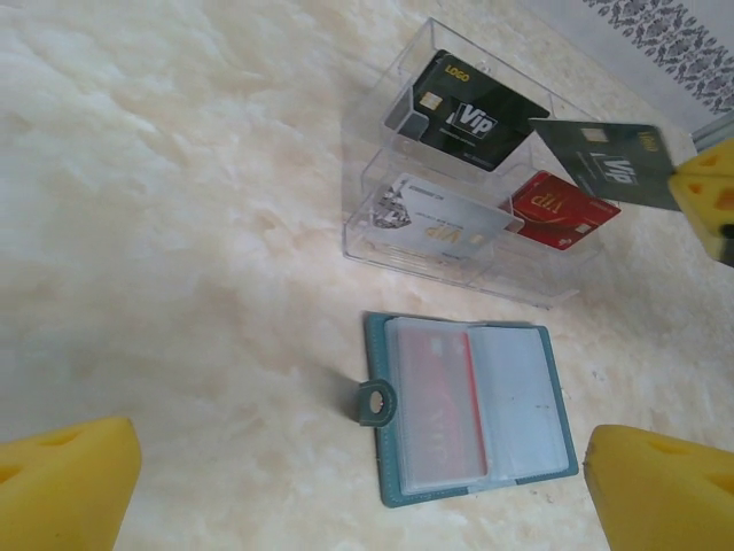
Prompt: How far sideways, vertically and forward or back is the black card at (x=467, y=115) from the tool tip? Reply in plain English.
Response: Go 62 millimeters right, 42 millimeters up and 213 millimeters forward.

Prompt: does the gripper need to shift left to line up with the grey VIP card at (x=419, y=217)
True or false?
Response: False

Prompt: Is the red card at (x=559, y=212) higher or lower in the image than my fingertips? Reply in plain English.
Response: The red card at (x=559, y=212) is higher in the image.

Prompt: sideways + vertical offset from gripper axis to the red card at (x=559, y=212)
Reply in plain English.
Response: The in-plane displacement from the gripper axis to the red card at (x=559, y=212) amounts to 141 millimeters right and 27 millimeters down.

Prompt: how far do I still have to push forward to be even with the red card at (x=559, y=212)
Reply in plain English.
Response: Still 243 millimeters.

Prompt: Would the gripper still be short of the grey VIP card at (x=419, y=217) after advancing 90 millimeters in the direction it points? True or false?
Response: True

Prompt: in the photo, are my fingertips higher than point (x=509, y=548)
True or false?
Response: True.

